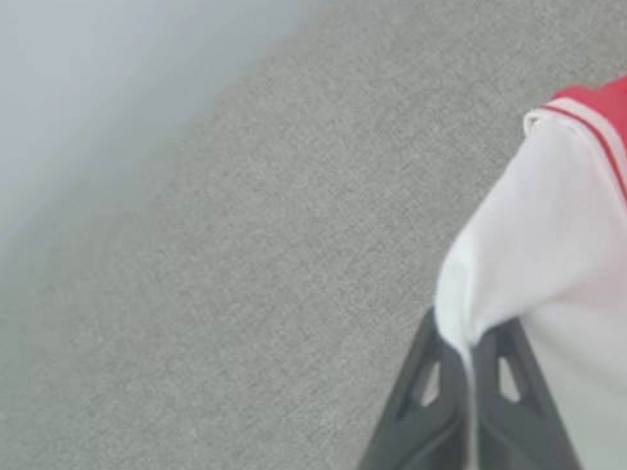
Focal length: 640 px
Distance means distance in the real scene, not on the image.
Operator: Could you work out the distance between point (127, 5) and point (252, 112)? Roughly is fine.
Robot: About 21 cm, straight-line.
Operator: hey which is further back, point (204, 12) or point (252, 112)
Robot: That's point (204, 12).
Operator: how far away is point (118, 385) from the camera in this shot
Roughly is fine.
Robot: 36 cm.
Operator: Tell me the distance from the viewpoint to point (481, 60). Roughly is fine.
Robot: I'd estimate 32 cm.
